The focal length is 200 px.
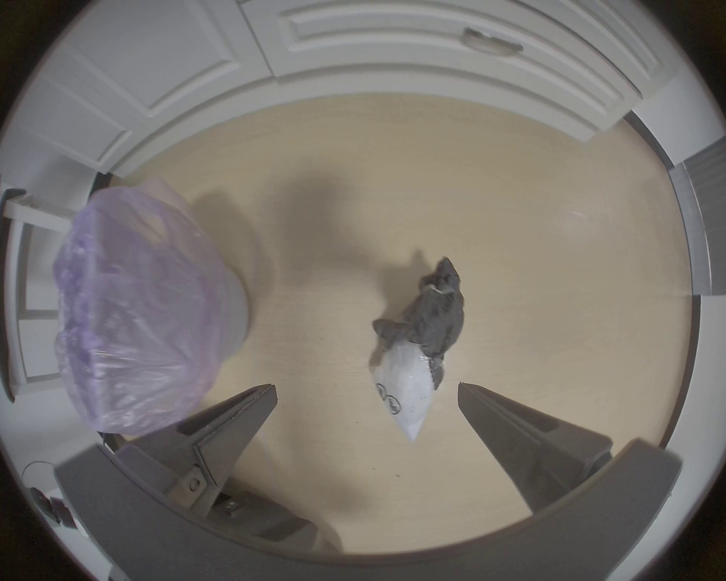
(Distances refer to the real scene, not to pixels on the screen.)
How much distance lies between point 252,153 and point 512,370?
2.099 ft

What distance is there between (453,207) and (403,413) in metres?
0.309

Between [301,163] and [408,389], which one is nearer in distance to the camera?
[408,389]

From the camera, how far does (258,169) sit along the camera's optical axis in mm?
318

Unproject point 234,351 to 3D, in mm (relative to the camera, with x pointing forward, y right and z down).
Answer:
(295, -223, 106)

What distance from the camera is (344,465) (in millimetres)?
276

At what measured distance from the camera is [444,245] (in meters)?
0.287

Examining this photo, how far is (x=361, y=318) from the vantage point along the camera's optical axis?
28.9 cm

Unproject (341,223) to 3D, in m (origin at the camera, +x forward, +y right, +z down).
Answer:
(0.300, -0.034, -0.106)

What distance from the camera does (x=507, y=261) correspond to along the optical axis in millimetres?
279

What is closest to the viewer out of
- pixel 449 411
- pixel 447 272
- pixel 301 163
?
pixel 447 272

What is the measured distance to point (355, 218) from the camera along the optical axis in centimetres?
29.9

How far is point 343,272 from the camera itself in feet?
0.969

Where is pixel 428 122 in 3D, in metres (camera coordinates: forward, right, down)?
(0.301, 0.129, -0.330)

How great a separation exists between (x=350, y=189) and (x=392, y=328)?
23.0 centimetres

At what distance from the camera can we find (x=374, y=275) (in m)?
0.292

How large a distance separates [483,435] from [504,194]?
1.255 ft

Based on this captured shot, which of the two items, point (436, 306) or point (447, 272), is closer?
point (436, 306)

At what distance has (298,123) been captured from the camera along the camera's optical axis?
319 mm

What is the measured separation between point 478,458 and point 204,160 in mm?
861

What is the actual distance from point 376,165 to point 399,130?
0.324 ft

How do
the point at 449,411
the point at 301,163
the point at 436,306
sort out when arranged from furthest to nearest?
the point at 301,163, the point at 449,411, the point at 436,306

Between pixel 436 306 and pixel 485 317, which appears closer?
pixel 436 306
